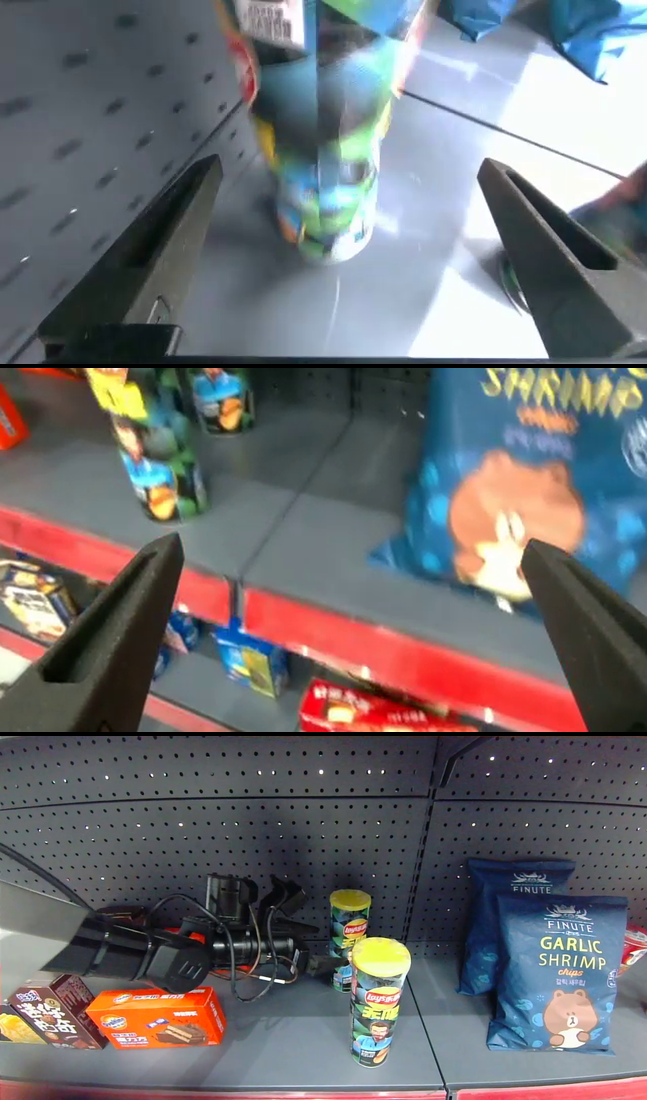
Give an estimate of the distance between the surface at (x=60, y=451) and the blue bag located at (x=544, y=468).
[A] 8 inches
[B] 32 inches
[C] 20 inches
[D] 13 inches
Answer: [C]
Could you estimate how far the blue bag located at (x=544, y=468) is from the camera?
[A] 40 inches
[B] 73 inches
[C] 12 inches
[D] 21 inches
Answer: [C]
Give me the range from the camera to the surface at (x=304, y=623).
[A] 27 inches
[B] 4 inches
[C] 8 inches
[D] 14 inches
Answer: [D]
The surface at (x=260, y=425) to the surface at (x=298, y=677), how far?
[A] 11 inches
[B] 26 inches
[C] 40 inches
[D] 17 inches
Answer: [D]
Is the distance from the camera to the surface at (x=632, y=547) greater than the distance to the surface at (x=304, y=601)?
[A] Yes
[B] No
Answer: [B]
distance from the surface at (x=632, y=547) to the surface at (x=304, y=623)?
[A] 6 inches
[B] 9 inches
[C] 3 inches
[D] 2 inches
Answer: [B]
